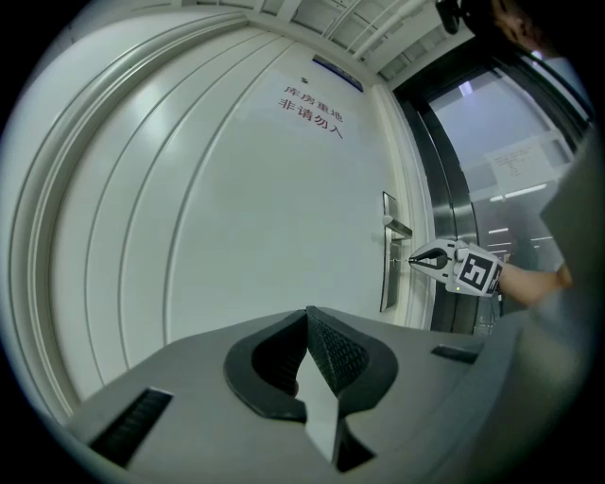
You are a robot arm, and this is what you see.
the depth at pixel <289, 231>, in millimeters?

231 millimeters

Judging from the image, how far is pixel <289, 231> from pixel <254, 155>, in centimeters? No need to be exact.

15 centimeters

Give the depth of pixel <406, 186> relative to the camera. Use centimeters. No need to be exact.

41 centimeters

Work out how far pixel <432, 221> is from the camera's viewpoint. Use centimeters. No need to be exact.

51 centimeters

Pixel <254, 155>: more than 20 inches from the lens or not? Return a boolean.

false

